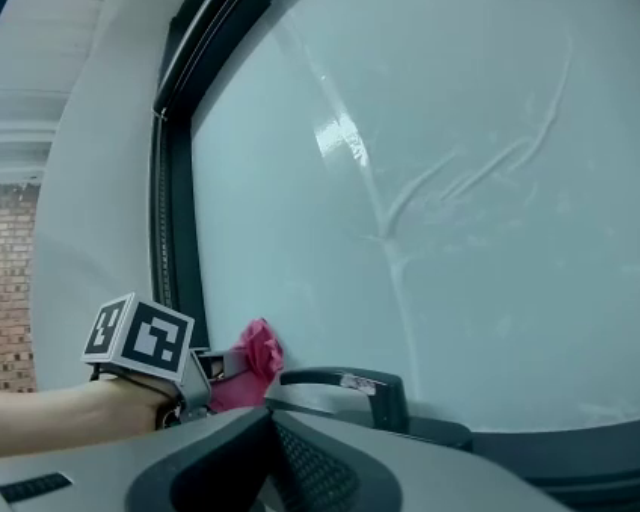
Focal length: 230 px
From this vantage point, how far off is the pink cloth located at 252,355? roughly 0.271m
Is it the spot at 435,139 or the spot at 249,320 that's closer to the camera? the spot at 435,139
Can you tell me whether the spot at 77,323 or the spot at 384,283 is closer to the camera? the spot at 384,283
